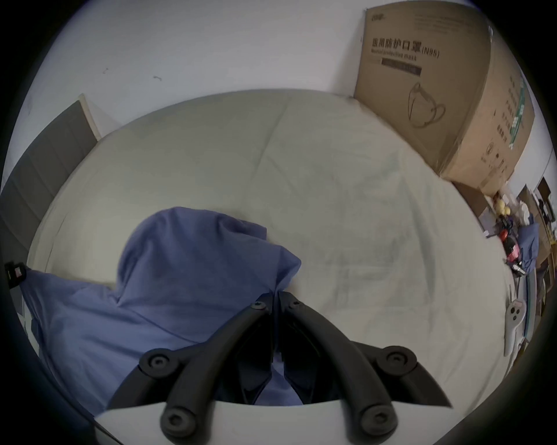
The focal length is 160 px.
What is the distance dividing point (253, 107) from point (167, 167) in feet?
0.950

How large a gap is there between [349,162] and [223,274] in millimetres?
227

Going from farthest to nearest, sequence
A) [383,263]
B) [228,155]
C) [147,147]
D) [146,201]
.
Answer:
[147,147] → [228,155] → [146,201] → [383,263]

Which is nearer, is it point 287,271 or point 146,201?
point 287,271

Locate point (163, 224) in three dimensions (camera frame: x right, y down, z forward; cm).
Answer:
(-11.4, 0.2, 13.8)

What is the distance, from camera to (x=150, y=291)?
0.371ft

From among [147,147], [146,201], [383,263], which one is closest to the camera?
[383,263]

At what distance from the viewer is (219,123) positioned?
0.312m

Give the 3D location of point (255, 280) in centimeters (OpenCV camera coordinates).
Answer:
(-1.8, 4.5, 12.1)

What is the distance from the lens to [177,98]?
547 millimetres

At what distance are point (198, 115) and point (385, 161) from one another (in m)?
0.473

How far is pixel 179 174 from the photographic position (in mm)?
208

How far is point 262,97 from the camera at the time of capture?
44.7 cm

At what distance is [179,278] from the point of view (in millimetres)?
125

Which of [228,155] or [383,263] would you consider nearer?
[383,263]

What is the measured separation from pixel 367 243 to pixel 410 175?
0.195 m

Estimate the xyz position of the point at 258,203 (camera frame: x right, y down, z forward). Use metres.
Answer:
(-0.022, -0.021, 0.175)

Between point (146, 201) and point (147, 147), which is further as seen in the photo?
point (147, 147)

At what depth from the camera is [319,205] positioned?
176 mm

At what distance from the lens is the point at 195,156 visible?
233mm

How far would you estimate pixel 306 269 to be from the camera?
13.6 cm

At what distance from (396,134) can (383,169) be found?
246 mm
